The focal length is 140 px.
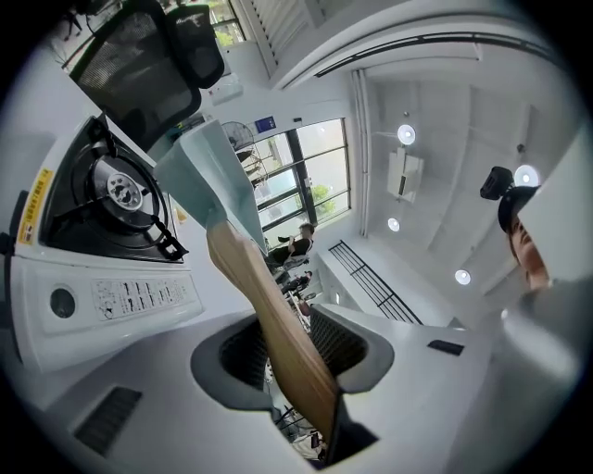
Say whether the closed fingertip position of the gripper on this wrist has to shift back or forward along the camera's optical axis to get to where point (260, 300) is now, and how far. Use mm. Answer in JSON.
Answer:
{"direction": "back", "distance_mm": 34}

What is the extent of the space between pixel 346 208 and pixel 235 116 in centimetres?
458.2

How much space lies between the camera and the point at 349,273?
181.82 inches

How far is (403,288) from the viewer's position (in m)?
3.675

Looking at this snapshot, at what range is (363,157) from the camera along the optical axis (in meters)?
3.595

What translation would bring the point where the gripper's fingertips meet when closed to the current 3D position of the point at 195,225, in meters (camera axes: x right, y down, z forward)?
(-0.364, -0.092, 0.327)

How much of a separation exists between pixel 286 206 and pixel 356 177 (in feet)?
8.122

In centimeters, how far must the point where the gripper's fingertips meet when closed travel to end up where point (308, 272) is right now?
434.3

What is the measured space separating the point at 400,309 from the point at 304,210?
4.344 metres

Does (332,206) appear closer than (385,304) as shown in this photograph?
No

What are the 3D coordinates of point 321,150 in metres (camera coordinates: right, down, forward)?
(0.735, -2.425, 3.545)

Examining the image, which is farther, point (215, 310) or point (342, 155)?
point (342, 155)

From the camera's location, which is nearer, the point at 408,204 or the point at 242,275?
the point at 242,275

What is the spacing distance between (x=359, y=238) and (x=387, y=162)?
122.30 inches

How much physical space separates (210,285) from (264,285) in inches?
14.97

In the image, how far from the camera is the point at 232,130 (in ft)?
7.018

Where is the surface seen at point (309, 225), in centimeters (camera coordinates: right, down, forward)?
(22.6, -16.4, 209.4)

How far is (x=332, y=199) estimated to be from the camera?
15.333 feet

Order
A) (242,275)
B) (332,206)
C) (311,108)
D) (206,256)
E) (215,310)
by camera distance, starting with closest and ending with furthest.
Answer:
(242,275) < (215,310) < (206,256) < (311,108) < (332,206)

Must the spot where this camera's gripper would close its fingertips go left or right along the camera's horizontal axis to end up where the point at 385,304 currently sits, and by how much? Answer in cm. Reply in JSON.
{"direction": "right", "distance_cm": 277.7}

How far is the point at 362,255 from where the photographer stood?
16.166 feet

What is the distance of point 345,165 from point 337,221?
1962 millimetres

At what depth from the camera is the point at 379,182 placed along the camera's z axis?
411.0 centimetres

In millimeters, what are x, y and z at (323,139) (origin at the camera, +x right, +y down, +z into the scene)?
(798, -2686, 3372)

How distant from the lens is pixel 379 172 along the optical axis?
12.686 feet

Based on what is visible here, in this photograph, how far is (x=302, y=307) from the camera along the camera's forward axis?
8.317ft

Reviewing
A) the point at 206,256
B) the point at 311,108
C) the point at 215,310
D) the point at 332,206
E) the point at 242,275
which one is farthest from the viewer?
the point at 332,206
